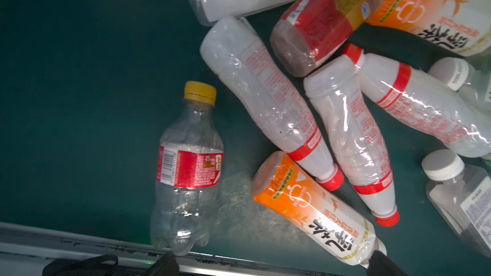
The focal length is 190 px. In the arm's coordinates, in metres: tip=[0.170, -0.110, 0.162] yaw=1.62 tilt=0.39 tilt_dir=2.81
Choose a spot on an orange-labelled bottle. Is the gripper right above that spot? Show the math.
Orange-labelled bottle: pixel (310, 207)
Spot straight below the gripper: (253, 187)
Gap right in the picture: about 0.058 m
Gap up in the picture: about -0.020 m
Picture right, in the arm's axes = (cos(yaw), sin(yaw)) = (cos(1.62), sin(1.62)) = (-0.049, 0.999)
Picture up, in the arm's axes = (-sin(yaw), cos(yaw)) = (-0.999, -0.049)
Move = gap right * picture right + gap up * picture up = 0.058 * (-0.049, 0.999) + (-0.020) * (-0.999, -0.049) = (0.017, 0.059) m
New position = tip + move = (0.170, -0.110) + (0.017, 0.059) = (0.187, -0.051) m
Distance to move = sqrt(0.017^2 + 0.059^2) = 0.061 m
Lined up (within 0.02 m)? 0.061 >= 0.02, so no
